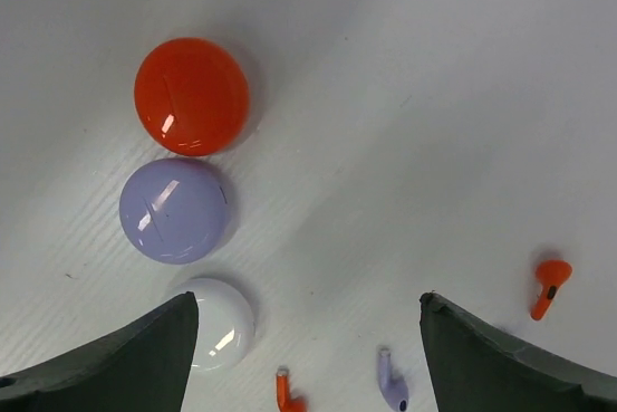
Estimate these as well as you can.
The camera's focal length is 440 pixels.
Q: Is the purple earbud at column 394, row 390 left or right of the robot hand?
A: The answer is right.
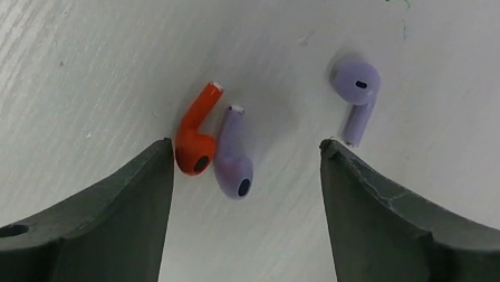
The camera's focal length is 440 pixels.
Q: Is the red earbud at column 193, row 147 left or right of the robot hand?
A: The answer is left.
